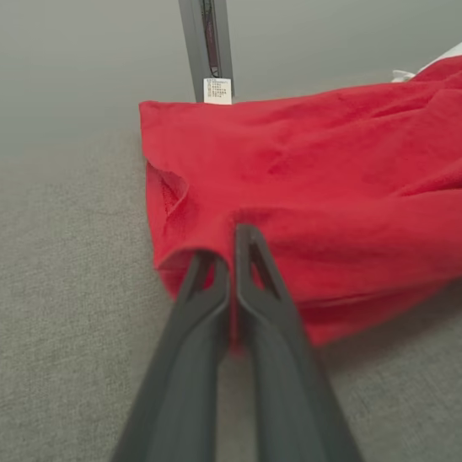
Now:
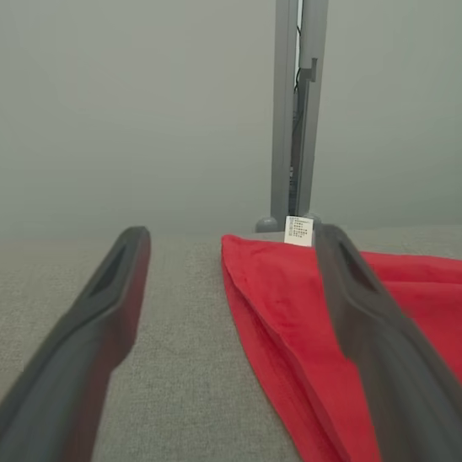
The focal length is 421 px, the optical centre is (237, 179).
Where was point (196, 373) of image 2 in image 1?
[131, 224]
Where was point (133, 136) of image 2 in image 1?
[32, 41]
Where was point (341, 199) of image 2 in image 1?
[264, 75]
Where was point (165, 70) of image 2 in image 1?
out of view
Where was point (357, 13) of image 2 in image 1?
out of view
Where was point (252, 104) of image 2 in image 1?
out of view
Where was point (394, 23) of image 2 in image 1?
out of view
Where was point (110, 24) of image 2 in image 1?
out of view
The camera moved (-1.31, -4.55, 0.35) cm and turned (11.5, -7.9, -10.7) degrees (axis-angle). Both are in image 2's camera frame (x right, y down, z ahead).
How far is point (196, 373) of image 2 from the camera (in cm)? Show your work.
In image 1: (131, 224)
Lens distortion: small
Corrected for the turn = (131, 224) rotated by (-11.5, 7.9, 10.7) degrees = (174, 294)
Parallax in y = 294 − 373 = -79 px
Pixels from centre = 294 − 179 = 115 px
Depth = (focal length × move down − pixels from centre × move ahead) / parallax = (421 × (-4.55) − 115 × 0.35) / (-79) = (-1915.55 − 40.25) / (-79) = -1955.8 / (-79) = 24.8 cm
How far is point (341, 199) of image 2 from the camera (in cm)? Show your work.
In image 1: (264, 75)
Lens distortion: small
Corrected for the turn = (264, 75) rotated by (-11.5, 7.9, 10.7) degrees = (333, 172)
Parallax in y = 172 − 199 = -27 px
Pixels from centre = 172 − 179 = -7 px
Depth = (focal length × move down − pixels from centre × move ahead) / parallax = (421 × (-4.55) − (-7) × 0.35) / (-27) = (-1915.55 − (-2.45)) / (-27) = -1913.1 / (-27) = 70.9 cm
